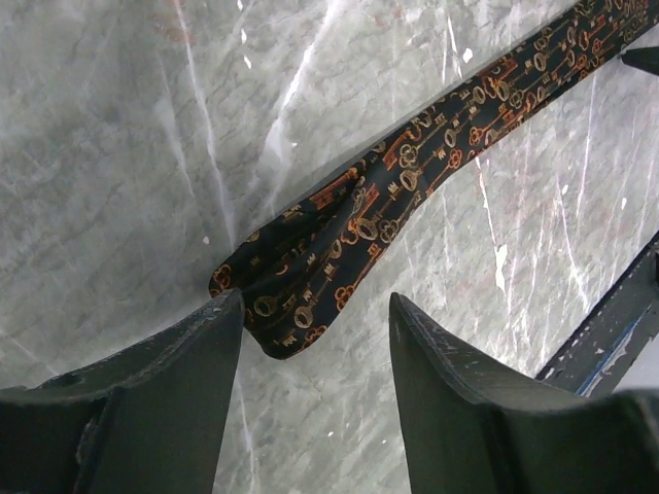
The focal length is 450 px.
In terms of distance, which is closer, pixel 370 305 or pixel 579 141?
pixel 370 305

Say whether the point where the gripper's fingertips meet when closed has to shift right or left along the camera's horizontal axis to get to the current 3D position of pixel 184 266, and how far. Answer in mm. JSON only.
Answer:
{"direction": "left", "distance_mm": 49}

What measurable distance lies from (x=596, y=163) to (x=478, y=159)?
5.82 inches

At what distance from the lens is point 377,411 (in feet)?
0.81

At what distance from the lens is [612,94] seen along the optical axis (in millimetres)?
328

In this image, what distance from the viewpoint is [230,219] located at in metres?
0.17

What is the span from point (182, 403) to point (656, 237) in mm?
514

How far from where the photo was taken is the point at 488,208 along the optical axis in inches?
10.56

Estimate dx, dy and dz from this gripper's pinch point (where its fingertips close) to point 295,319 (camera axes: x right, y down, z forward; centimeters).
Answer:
(-0.8, 0.9, 1.8)

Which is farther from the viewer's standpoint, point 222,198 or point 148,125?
point 222,198

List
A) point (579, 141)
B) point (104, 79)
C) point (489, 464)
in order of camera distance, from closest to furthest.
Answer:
point (489, 464) → point (104, 79) → point (579, 141)

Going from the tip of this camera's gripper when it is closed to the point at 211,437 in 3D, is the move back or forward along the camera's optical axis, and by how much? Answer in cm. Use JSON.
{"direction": "back", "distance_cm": 4.0}

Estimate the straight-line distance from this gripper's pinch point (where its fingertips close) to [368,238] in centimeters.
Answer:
4.9

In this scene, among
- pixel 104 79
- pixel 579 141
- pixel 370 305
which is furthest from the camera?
pixel 579 141

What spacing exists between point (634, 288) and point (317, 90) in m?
0.41

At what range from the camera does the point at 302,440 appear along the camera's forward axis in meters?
0.22

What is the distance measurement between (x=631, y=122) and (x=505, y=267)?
0.18 meters

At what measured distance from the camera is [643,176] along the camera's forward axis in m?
0.39

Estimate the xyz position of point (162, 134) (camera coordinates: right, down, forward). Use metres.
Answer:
(-0.057, -0.039, 0.152)

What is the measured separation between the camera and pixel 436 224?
9.58 inches

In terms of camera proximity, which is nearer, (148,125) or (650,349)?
(148,125)

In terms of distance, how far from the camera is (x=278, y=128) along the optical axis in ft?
0.58

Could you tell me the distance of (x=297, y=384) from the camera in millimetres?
210

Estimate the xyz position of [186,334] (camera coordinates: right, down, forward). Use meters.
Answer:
(-0.032, 0.020, 0.100)

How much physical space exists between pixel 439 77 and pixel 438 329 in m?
0.16

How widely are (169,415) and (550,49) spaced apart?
0.905 ft

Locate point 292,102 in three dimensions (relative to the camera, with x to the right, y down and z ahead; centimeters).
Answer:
(-1.5, -5.8, 17.8)
